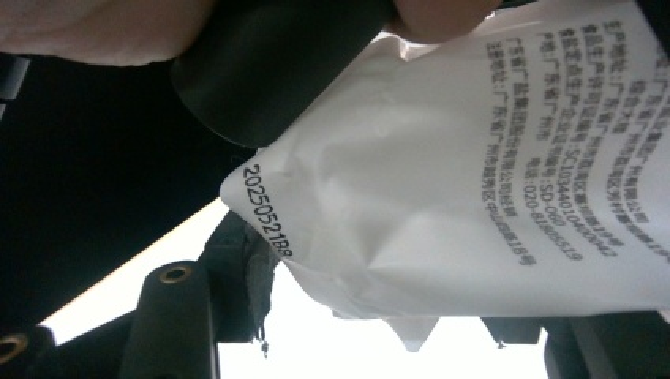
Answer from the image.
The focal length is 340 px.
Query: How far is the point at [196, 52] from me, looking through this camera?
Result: 6.1 cm
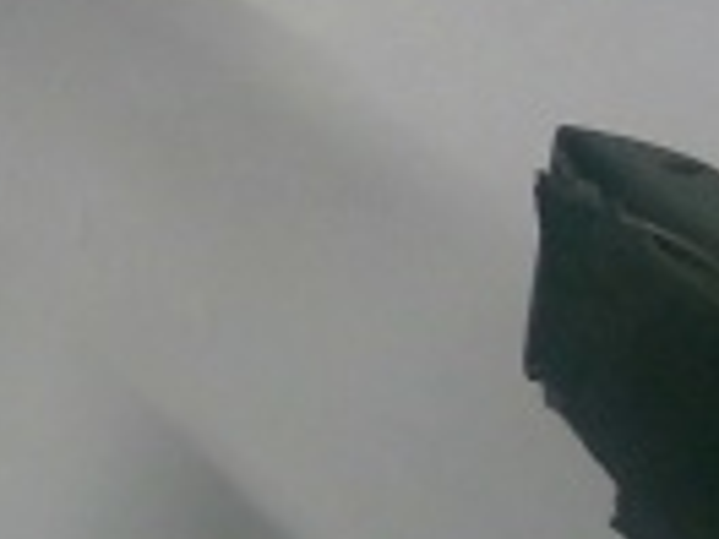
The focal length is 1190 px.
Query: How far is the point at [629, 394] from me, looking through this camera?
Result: 9.1 cm
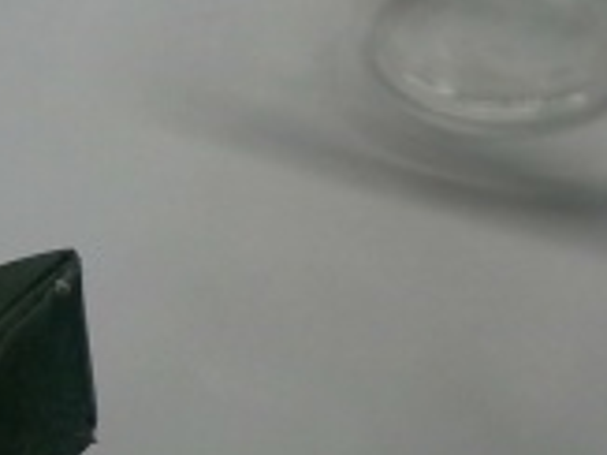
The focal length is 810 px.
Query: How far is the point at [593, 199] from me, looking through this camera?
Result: 17.6 cm
